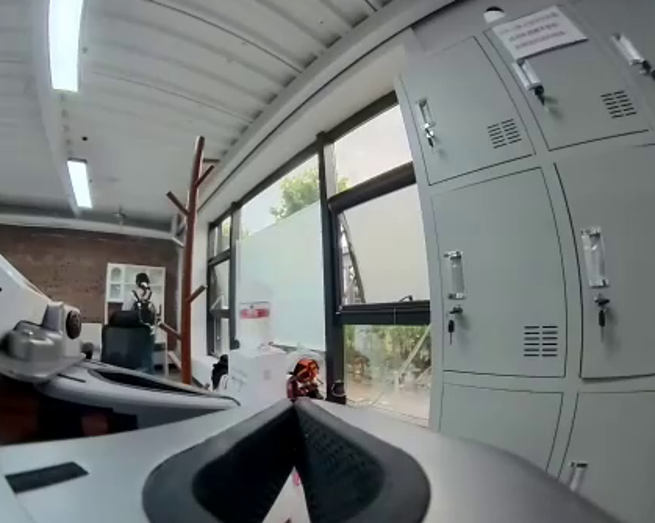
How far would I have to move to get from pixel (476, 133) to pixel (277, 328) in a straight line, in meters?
2.134 meters

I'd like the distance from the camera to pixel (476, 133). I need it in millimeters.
507 millimeters

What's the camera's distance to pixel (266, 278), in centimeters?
242.6 centimeters

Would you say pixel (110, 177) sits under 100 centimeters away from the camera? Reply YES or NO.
NO

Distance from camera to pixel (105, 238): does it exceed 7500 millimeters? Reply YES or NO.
NO

